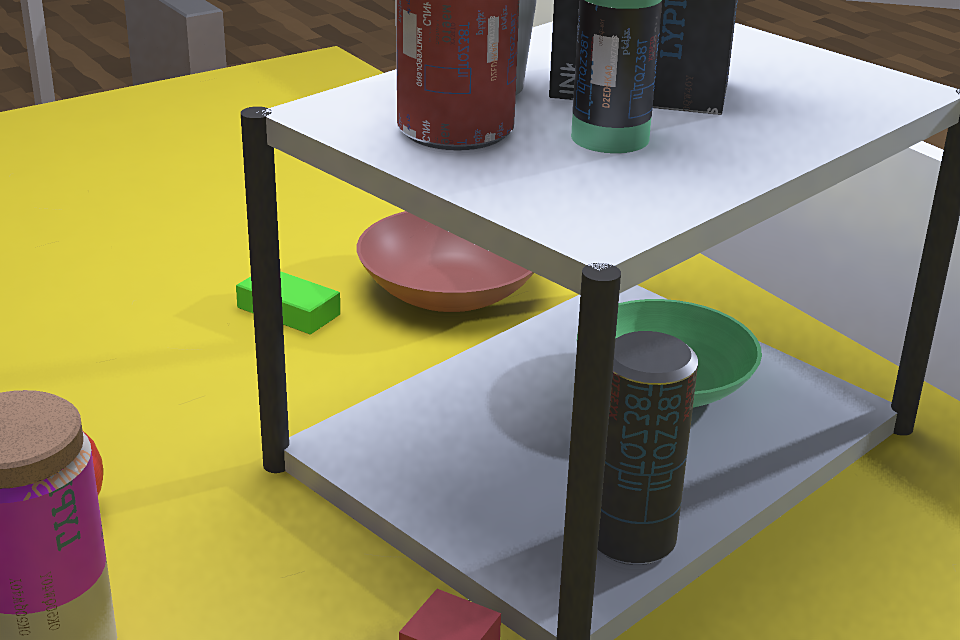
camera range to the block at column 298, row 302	1079 mm
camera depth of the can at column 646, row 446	780 mm
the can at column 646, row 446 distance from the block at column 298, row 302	388 mm
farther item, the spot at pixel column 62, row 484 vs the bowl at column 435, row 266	the bowl at column 435, row 266
